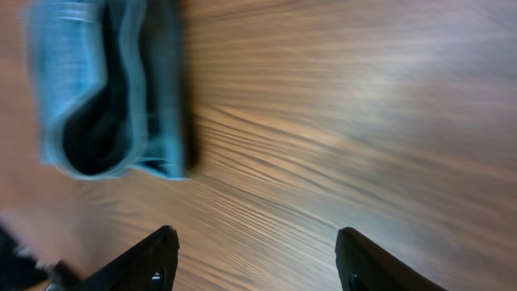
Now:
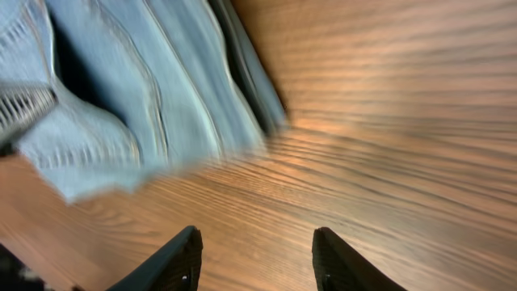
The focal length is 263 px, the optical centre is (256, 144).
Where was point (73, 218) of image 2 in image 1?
[63, 195]
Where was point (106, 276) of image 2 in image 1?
[89, 252]
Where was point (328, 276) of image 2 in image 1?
on the gripper
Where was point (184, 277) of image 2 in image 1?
on the gripper
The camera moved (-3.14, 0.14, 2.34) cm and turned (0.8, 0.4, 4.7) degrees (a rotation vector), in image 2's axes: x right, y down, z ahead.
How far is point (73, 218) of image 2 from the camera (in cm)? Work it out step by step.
In image 1: (63, 195)
Lens distortion: small
Without the rotation = (63, 195) rotated by (-0.8, -0.4, -4.7) degrees = (65, 215)
Disparity in x = 65 − 73 = -8 px, too small to triangulate
Depth by eye ≈ 43.4 cm
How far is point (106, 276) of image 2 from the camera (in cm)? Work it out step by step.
In image 1: (89, 252)
Lens distortion: small
Without the rotation = (89, 252) rotated by (-0.8, -0.4, -4.7) degrees = (95, 270)
Disparity in x = 95 − 106 = -11 px
Pixels from centre = 95 − 256 = -161 px
Depth = (focal length × move right − pixels from centre × move ahead) / disparity = (263 × (-3.14) − (-161) × 2.34) / (-11) = (-825.82 − (-376.74)) / (-11) = -449.08 / (-11) = 40.8 cm
